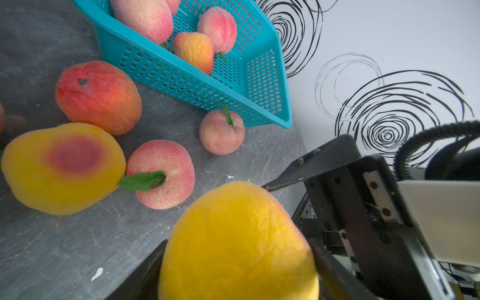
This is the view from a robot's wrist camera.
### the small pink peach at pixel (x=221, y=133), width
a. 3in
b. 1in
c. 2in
a

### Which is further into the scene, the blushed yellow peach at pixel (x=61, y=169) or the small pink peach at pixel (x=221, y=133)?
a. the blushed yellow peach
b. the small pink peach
b

